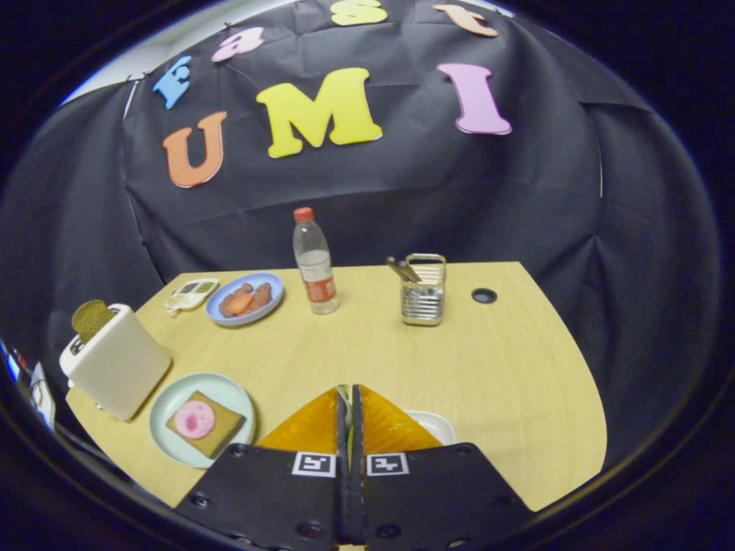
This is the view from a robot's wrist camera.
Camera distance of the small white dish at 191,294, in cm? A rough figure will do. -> approximately 59 cm
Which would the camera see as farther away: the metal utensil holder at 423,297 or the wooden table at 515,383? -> the metal utensil holder
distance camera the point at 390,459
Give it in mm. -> approximately 60 mm
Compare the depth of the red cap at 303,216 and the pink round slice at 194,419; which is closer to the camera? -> the pink round slice
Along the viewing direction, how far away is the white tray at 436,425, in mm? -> approximately 236 mm
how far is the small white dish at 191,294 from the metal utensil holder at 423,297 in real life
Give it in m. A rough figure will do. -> approximately 0.64 m
